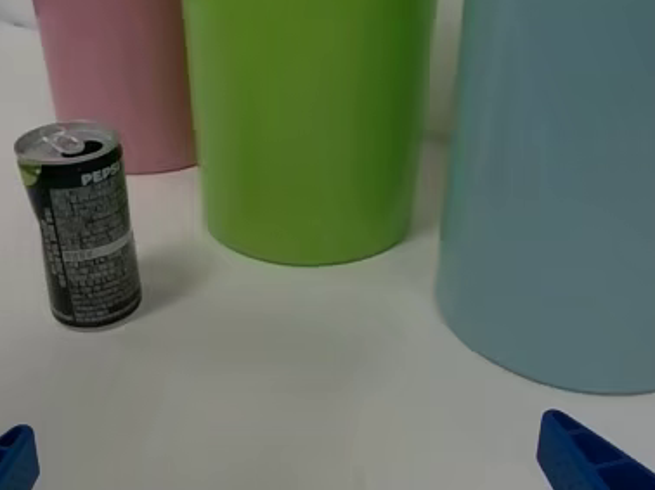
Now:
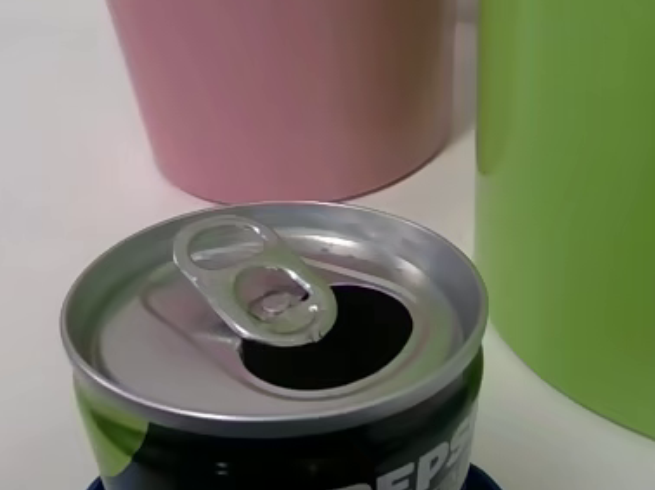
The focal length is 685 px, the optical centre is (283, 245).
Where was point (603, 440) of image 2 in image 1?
[229, 258]
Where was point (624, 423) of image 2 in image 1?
[240, 253]
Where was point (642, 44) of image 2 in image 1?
[217, 91]
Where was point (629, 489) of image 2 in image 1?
[230, 271]
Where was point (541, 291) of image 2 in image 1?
[210, 195]
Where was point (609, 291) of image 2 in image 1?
[226, 189]
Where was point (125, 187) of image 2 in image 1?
hidden
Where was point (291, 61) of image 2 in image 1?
[132, 96]
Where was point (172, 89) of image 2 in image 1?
[73, 105]
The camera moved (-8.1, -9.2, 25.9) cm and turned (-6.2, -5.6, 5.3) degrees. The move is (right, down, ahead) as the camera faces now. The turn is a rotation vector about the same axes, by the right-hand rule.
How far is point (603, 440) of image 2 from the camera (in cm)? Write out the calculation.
Same point in image 1: (229, 258)
Lens distortion: small
Corrected for the turn = (229, 258) rotated by (6.2, 5.6, -5.3) degrees = (294, 186)
Parallax in x = 294 - 603 = -309 px
Pixels from centre = 294 - 283 = 11 px
Depth = (focal length * move right - pixels from centre * move ahead) / parallax = (685 * (-8.1) - 11 * 25.9) / (-309) = (-5548.5 - 284.9) / (-309) = -5833.4 / (-309) = 18.9 cm
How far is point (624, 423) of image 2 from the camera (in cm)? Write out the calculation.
Same point in image 1: (240, 253)
Lens distortion: small
Corrected for the turn = (240, 253) rotated by (6.2, 5.6, -5.3) degrees = (304, 180)
Parallax in x = 304 - 624 = -320 px
Pixels from centre = 304 - 283 = 21 px
Depth = (focal length * move right - pixels from centre * move ahead) / parallax = (685 * (-8.1) - 21 * 25.9) / (-320) = (-5548.5 - 543.9) / (-320) = -6092.4 / (-320) = 19.0 cm
